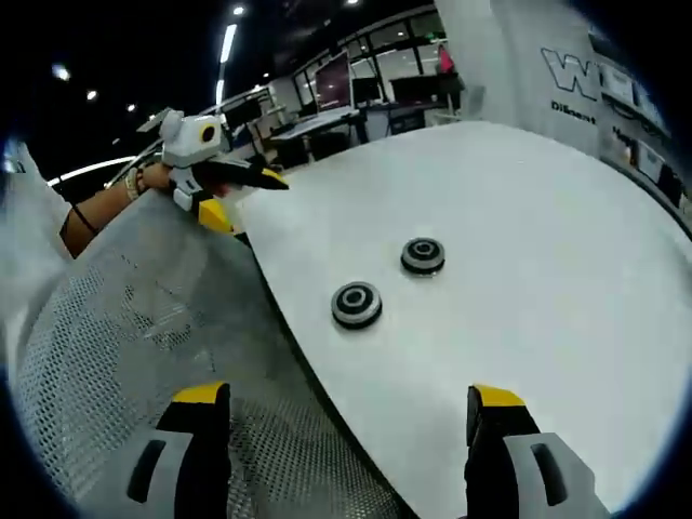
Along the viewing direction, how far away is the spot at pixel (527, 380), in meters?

0.118 m from the camera.

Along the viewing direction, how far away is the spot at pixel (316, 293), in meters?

0.239 m from the camera.

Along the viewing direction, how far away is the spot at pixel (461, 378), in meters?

0.139 m from the camera.

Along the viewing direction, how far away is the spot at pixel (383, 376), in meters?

0.158 m from the camera.

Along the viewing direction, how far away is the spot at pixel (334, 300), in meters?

0.208 m from the camera.

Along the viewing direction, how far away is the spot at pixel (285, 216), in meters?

0.402 m from the camera.

